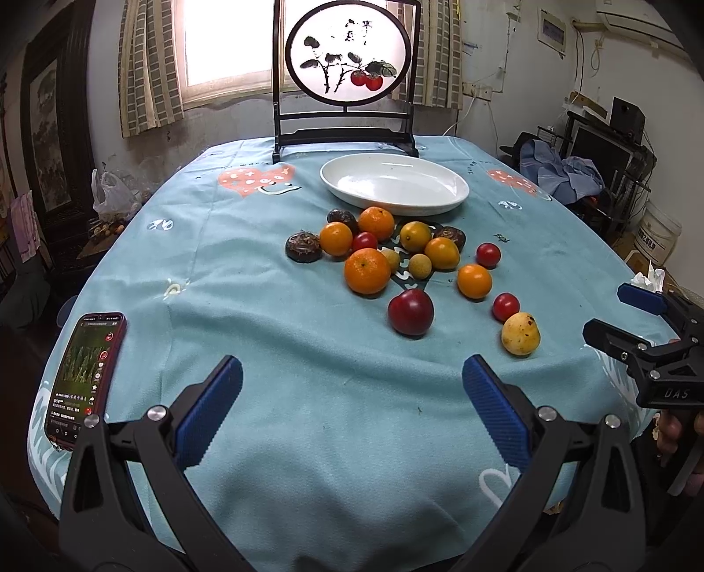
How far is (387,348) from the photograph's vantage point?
0.712 ft

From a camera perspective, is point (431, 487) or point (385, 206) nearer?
point (431, 487)

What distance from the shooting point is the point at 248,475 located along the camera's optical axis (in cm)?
12.6

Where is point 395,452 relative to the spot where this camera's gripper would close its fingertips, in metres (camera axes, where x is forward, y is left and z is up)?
(0.015, -0.028, -0.076)

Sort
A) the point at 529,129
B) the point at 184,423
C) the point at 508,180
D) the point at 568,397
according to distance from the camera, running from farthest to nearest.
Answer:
1. the point at 529,129
2. the point at 508,180
3. the point at 568,397
4. the point at 184,423

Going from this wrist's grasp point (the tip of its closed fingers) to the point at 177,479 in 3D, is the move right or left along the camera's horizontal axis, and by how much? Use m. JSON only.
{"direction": "left", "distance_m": 0.040}

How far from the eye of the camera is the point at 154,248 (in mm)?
305

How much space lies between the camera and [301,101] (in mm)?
1042

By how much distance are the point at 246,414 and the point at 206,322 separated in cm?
9.6

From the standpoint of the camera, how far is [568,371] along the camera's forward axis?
0.17 metres

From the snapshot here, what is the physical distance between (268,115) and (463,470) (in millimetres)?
1363

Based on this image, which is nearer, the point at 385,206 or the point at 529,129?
the point at 385,206

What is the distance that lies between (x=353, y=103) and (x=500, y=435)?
704mm

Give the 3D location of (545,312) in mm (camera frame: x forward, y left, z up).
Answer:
(247, -217, -37)

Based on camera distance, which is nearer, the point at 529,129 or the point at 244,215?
the point at 244,215

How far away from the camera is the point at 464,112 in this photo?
3.750ft

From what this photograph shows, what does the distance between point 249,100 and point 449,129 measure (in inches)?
38.10

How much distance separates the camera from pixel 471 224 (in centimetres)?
38.2

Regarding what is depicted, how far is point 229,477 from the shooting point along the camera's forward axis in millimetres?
123

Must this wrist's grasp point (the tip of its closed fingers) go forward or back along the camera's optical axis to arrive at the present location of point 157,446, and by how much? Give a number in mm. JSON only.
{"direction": "back", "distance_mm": 83}

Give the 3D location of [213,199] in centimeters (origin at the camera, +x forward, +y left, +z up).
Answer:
(41.0, 23.9, 13.6)

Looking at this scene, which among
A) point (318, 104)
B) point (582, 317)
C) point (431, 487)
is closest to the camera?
point (431, 487)

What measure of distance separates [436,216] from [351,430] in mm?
332

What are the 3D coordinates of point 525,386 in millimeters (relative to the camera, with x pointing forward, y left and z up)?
(169, -136, -85)

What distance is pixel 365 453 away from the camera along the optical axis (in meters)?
0.14

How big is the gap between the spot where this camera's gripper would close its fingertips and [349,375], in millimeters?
72

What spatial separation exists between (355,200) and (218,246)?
19.4 centimetres
